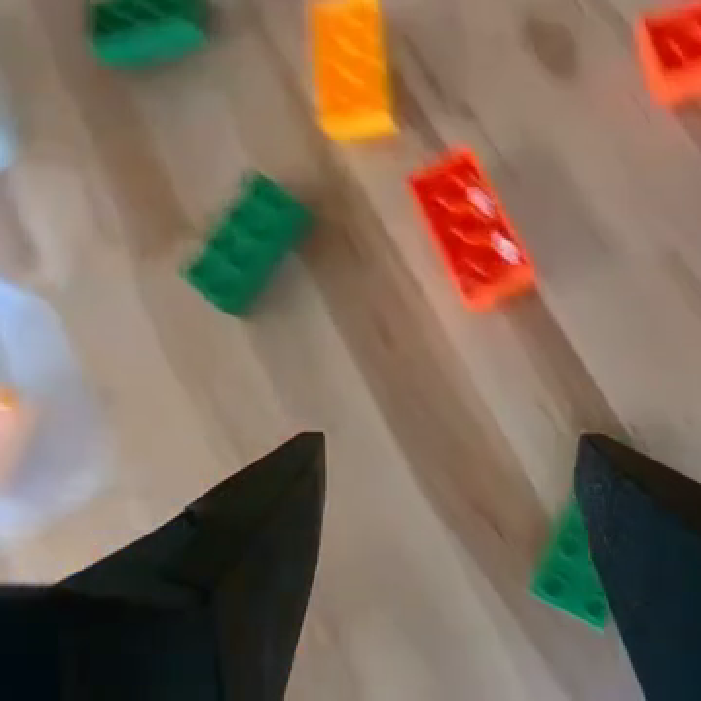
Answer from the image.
Q: Is the breadth of the red-orange block at pixel column 468, row 222 smaller than 3 inches? Write 1 for yes and 0 for no.
A: 1
Q: Could you work out the distance between the red-orange block at pixel column 468, row 222 and the orange block at pixel column 343, row 113?
A: 3 inches
Q: Check whether the width of the green block at pixel column 265, row 224 is under 2.2 inches. Write 1 for yes and 0 for no.
A: 1
Q: How far apart, point to point, are the green brick at pixel column 139, row 37 and the green block at pixel column 265, row 224?
A: 5 inches
